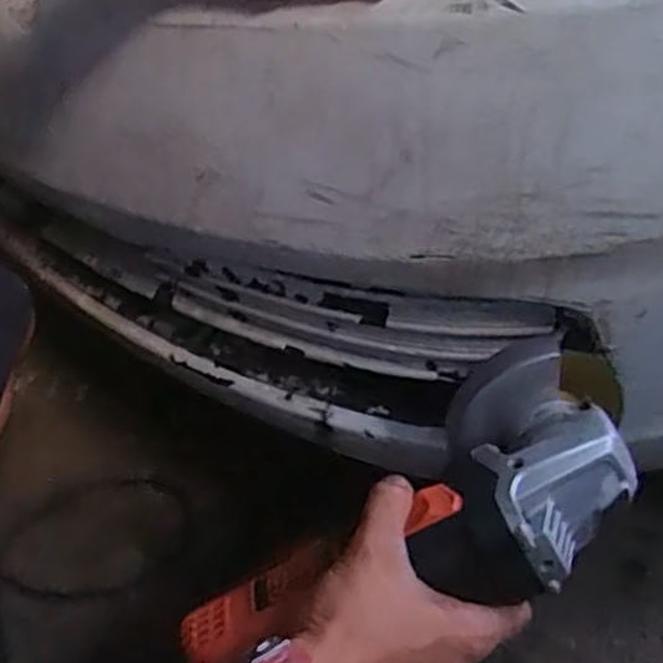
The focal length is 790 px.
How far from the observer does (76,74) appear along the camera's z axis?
0.559 metres

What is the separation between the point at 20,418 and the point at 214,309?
482 mm

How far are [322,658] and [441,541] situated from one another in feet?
0.288

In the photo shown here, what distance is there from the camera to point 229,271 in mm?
554

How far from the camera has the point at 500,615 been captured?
0.414 m

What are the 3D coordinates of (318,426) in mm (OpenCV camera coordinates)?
(-9, 68, 571)

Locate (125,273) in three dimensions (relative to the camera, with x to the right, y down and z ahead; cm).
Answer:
(-17.3, -4.9, 66.0)

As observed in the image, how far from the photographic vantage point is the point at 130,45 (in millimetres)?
499

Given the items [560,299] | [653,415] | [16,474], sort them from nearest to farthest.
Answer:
[560,299], [653,415], [16,474]

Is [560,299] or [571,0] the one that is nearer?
[571,0]

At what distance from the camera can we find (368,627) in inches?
14.39

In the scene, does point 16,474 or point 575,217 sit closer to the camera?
point 575,217

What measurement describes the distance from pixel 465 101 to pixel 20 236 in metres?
0.556

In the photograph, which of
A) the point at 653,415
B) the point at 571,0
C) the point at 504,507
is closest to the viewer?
the point at 571,0

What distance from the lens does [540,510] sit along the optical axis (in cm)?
40.4

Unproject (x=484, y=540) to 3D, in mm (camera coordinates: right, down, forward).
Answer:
(76, 104, 401)

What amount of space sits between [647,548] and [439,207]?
1.658ft

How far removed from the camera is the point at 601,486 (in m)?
0.414

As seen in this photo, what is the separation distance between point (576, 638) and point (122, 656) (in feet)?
1.374

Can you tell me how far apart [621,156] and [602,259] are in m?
0.058

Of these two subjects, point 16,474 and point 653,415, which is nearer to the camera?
point 653,415

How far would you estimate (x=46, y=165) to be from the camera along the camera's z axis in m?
0.618

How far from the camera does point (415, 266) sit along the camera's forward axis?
0.438 meters
